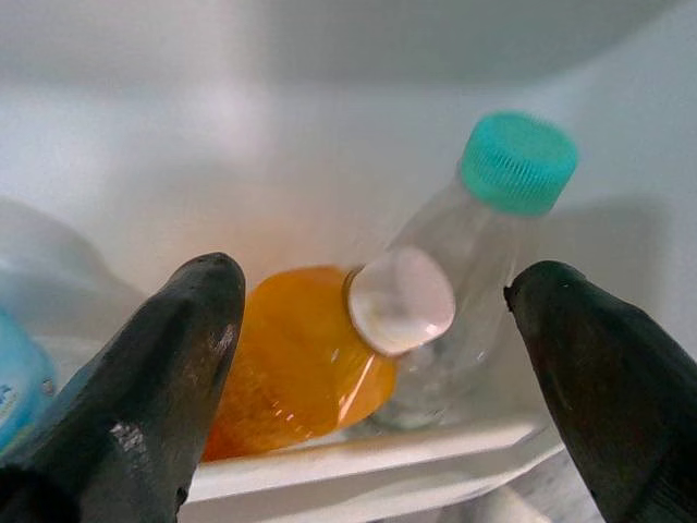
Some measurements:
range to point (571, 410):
3.2 inches
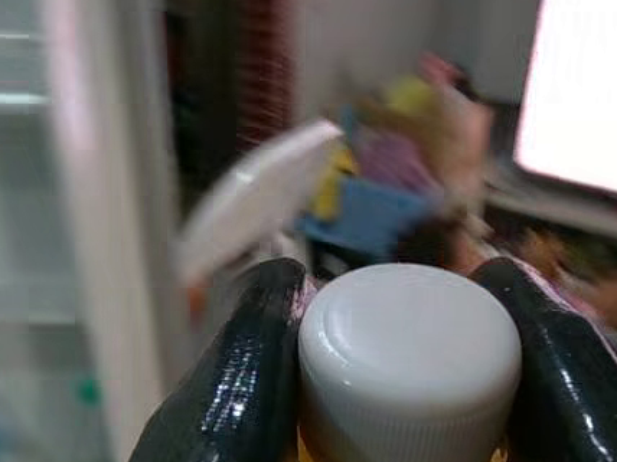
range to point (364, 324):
2.9 inches
